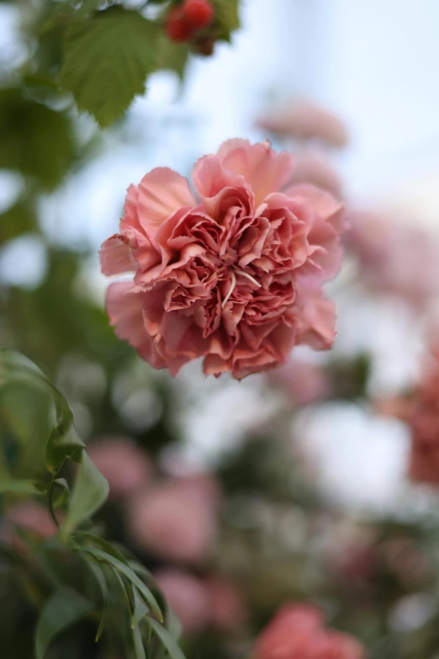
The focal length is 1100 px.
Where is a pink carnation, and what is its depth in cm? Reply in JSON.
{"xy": [224, 263], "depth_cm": 32.5}
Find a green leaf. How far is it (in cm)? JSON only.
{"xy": [108, 61], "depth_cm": 35.3}
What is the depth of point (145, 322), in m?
0.320
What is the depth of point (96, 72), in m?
0.351
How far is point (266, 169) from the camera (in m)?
0.327
